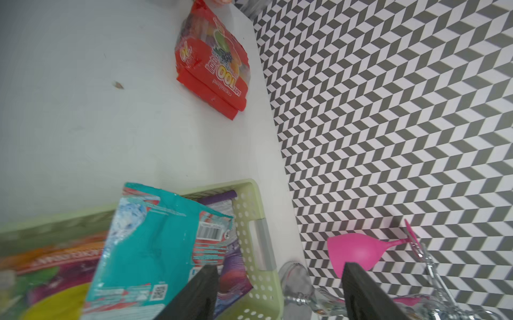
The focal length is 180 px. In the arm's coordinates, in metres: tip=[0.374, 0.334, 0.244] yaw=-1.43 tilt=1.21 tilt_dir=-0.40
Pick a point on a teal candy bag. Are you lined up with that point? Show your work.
Teal candy bag: pixel (168, 235)
Going straight down, the gripper lands at: (157, 265)
Offset right in the image ≈ 0.003 m
Offset up in the image ≈ 0.026 m
Image right, in the arm's axes = (cos(yaw), sin(yaw)) = (cos(-1.43), sin(-1.43)) = (0.140, -0.990)
Image up, in the arm's axes = (-sin(yaw), cos(yaw)) = (0.990, 0.140)
Move = offset right × image right + offset up × image up = 0.003 × (0.140, -0.990) + 0.026 × (0.990, 0.140) = (0.026, 0.001) m
Target = tip + move = (0.374, 0.334) + (0.026, 0.001) = (0.400, 0.335) m
Length of the move = √(0.026² + 0.001²) = 0.026 m
Lined up (within 0.02 m)? 0.026 ≥ 0.02, so no
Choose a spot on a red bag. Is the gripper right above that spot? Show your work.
Red bag: pixel (212, 64)
Going straight down, the gripper lands at: (157, 265)
Offset right in the image ≈ 0.018 m
Offset up in the image ≈ 0.298 m
Image right, in the arm's axes = (cos(yaw), sin(yaw)) = (cos(-1.43), sin(-1.43)) = (0.140, -0.990)
Image up, in the arm's axes = (-sin(yaw), cos(yaw)) = (0.990, 0.140)
Move = offset right × image right + offset up × image up = 0.018 × (0.140, -0.990) + 0.298 × (0.990, 0.140) = (0.298, 0.024) m
Target = tip + move = (0.374, 0.334) + (0.298, 0.024) = (0.672, 0.358) m
Length of the move = √(0.298² + 0.024²) = 0.299 m
Lined up (within 0.02 m)? 0.299 ≥ 0.02, so no
